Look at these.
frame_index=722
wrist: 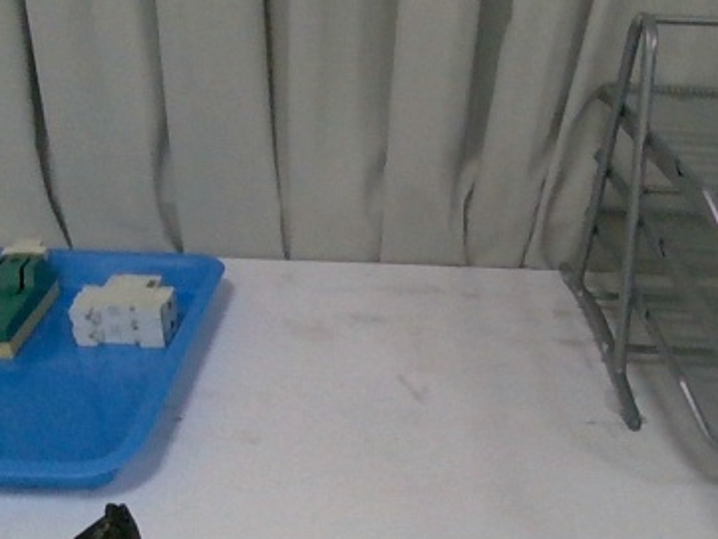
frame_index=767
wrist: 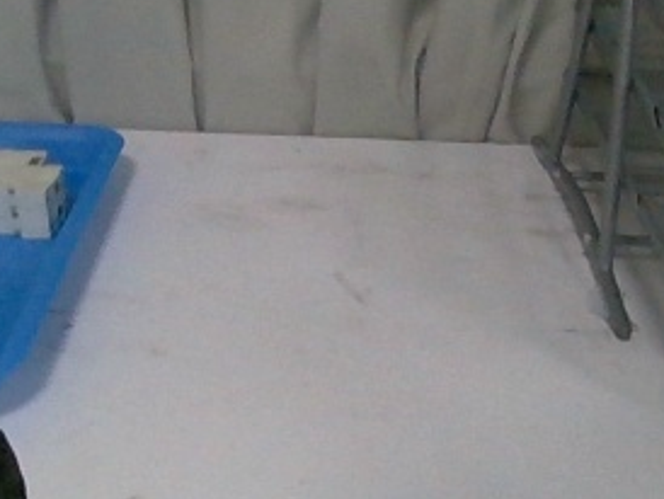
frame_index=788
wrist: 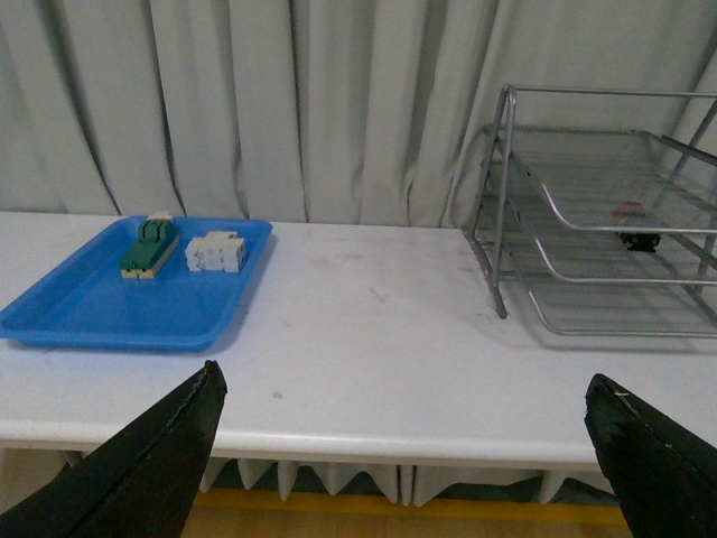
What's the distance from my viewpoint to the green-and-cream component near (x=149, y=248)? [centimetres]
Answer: Roughly 66.5 centimetres from the viewpoint.
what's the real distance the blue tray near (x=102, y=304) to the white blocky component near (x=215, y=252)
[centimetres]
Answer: It's about 16.2 centimetres.
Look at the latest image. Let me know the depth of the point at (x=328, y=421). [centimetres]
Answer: Somewhere near 42.3 centimetres.
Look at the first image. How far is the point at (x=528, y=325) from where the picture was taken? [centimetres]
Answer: I'd say 70.0 centimetres.
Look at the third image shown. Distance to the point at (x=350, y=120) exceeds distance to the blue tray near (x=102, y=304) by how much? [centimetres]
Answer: The point at (x=350, y=120) is 11.6 centimetres farther back.
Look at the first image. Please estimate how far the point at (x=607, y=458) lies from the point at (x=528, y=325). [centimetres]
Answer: Estimated: 19.1 centimetres.
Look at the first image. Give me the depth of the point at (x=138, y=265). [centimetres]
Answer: Approximately 75.7 centimetres.
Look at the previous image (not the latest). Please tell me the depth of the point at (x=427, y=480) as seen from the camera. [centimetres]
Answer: It's 47.2 centimetres away.
